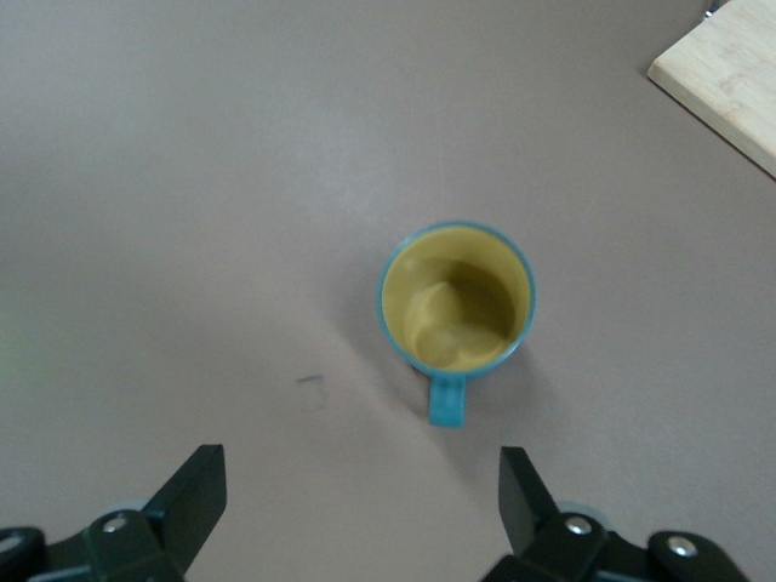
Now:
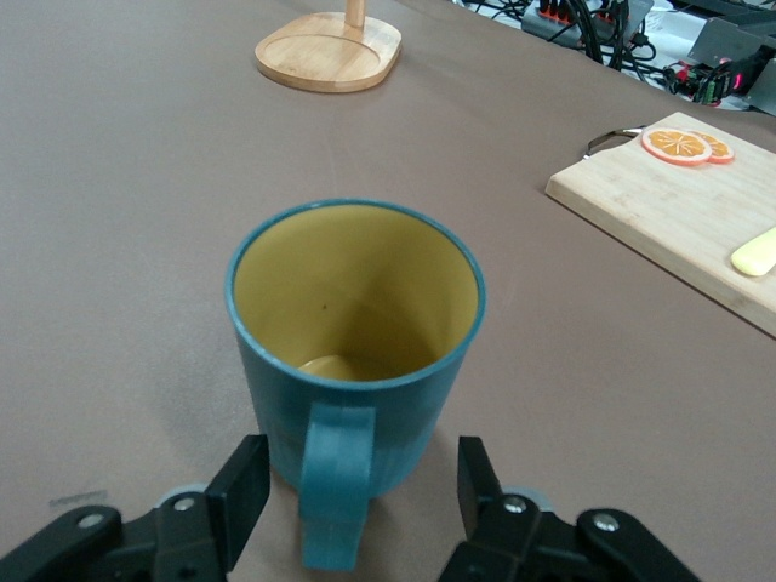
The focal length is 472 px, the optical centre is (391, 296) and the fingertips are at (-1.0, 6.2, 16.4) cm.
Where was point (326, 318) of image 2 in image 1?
[437, 268]
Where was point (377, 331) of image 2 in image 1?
[473, 272]
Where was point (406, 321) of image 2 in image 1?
[493, 275]
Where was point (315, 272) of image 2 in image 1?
[427, 255]
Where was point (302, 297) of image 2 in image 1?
[419, 267]
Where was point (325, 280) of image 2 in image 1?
[434, 256]
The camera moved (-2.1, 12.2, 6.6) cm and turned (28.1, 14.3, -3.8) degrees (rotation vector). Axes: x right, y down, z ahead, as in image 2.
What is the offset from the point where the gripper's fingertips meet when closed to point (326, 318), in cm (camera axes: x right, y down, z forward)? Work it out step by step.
In image 1: (437, 268)
Lens distortion: small
With the camera's turn undone = (437, 268) rotated by (-28.1, -14.3, 3.8) degrees = (308, 514)
Parallax in y = 514 - 318 = 196 px
Pixels from centre = 514 - 296 = 218 px
Depth = (focal length × move down - pixels from centre × move ahead) / parallax = (472 × 12.2 - 218 × 6.6) / 196 = (5758.4 - 1438.8) / 196 = 4319.6 / 196 = 22.0 cm
Right of the camera = (x - centre x) × depth / focal length = (326 - 391) × 22.0 / 472 = -3.0 cm
Down from the camera = (y - centre y) × depth / focal length = (318 - 296) × 22.0 / 472 = 1.0 cm
Offset = (right, down, depth) - fingertips = (-3.0, 1.0, 22.0) - (-1.0, 6.2, 16.4) = (-2.0, -5.2, 5.6) cm
Would closing now pinch that exact spot? no
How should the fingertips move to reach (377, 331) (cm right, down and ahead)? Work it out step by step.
In image 1: (473, 272)
Lens distortion: small
With the camera's turn undone = (473, 272) rotated by (-28.1, -14.3, 3.8) degrees = (347, 520)
Parallax in y = 520 - 331 = 189 px
Pixels from centre = 520 - 296 = 224 px
Depth = (focal length × move down - pixels from centre × move ahead) / parallax = (472 × 12.2 - 224 × 6.6) / 189 = (5758.4 - 1478.4) / 189 = 4280 / 189 = 22.6 cm
Right of the camera = (x - centre x) × depth / focal length = (377 - 391) × 22.6 / 472 = -0.7 cm
Down from the camera = (y - centre y) × depth / focal length = (331 - 296) × 22.6 / 472 = 1.7 cm
Offset = (right, down, depth) - fingertips = (-0.7, 1.7, 22.6) - (-1.0, 6.2, 16.4) = (0.3, -4.5, 6.2) cm
Would closing now pinch that exact spot? no
